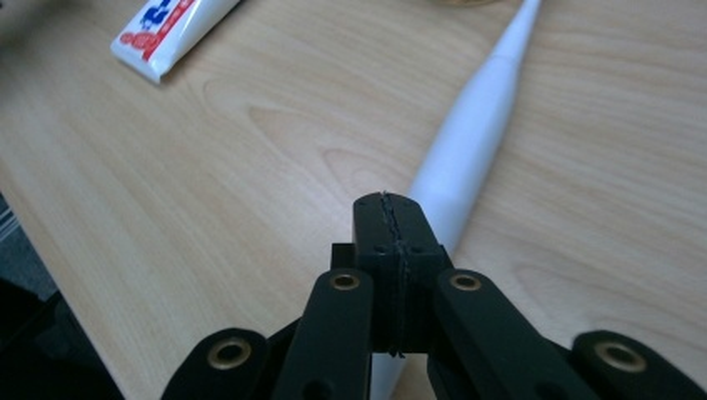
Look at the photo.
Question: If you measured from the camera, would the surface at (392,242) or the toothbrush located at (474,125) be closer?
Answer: The surface at (392,242).

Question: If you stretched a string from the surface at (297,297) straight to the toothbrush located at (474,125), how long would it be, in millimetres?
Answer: Approximately 102 millimetres.

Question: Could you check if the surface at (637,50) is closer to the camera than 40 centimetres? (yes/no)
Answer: Yes.

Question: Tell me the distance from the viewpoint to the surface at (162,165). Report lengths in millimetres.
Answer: Approximately 195 millimetres.

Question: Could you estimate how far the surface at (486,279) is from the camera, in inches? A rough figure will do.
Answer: Approximately 3 inches.

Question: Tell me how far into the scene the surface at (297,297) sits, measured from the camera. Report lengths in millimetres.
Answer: Approximately 147 millimetres.

